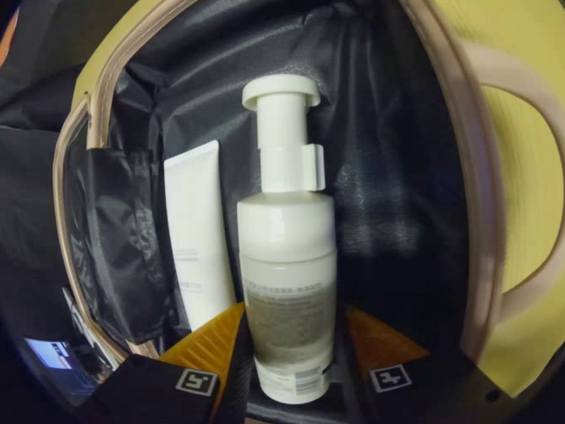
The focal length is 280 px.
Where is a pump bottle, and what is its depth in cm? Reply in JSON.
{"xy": [287, 246], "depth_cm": 10.2}
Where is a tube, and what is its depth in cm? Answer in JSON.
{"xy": [197, 228], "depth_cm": 19.7}
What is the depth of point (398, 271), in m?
0.141
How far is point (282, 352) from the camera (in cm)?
10.7
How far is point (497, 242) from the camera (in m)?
0.082
